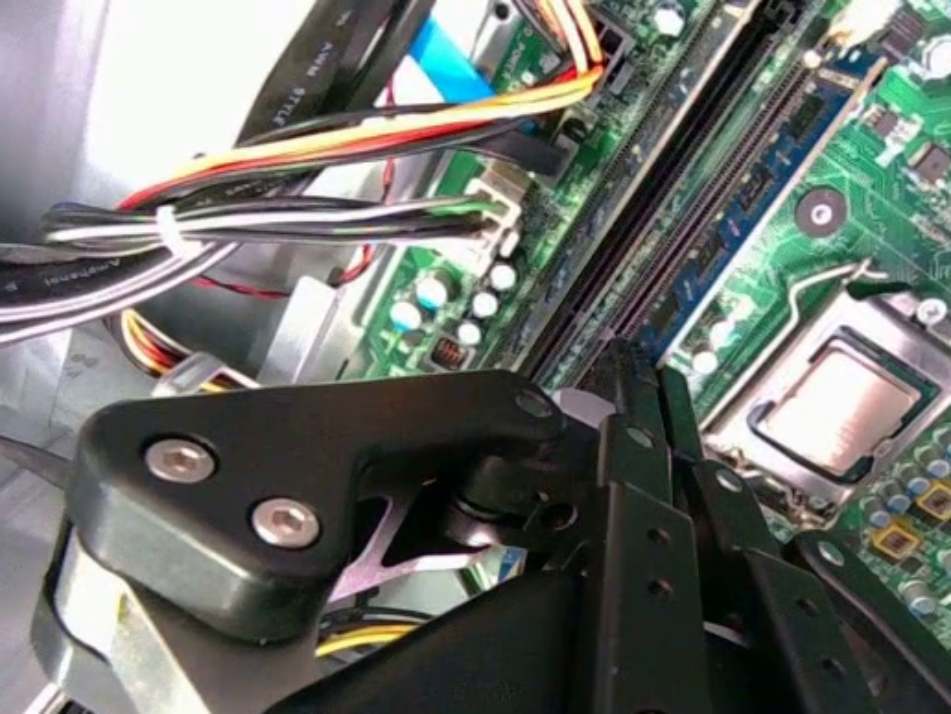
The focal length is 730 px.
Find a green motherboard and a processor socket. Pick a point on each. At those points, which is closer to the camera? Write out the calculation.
Green motherboard: at (845, 189), depth ≈ 16.9 cm
Processor socket: at (832, 404), depth ≈ 19.4 cm
Comparison: 16.9 < 19.4
Closer to the camera: green motherboard
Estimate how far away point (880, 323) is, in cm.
18.1
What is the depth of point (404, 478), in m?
0.100
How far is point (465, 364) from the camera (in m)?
0.191
